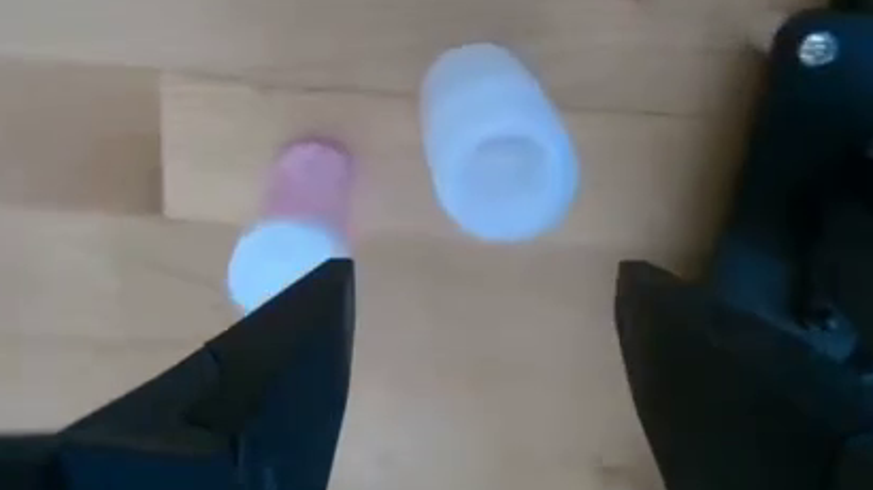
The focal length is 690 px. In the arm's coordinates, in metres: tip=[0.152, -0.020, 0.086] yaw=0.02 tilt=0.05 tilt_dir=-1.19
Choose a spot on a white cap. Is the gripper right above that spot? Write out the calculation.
White cap: pixel (284, 246)
Going straight down, the gripper lands at: (476, 180)
Offset right in the image ~ -0.041 m
Offset up in the image ~ -0.015 m
Image right, in the arm's axes = (cos(yaw), sin(yaw)) = (cos(0.02), sin(0.02)) = (1.000, 0.020)
Image up, in the arm's axes = (-sin(yaw), cos(yaw)) = (-0.020, 1.000)
Move = offset right * image right + offset up * image up = -0.041 * (1.000, 0.020) + (-0.015) * (-0.020, 1.000) = (-0.041, -0.016) m
Goal = tip + move = (0.152, -0.020) + (-0.041, -0.016) = (0.111, -0.036) m
Length of the move = sqrt((-0.041)**2 + (-0.016)**2) = 0.044 m
Lined up (within 0.02 m)? 0.044 >= 0.02, so no
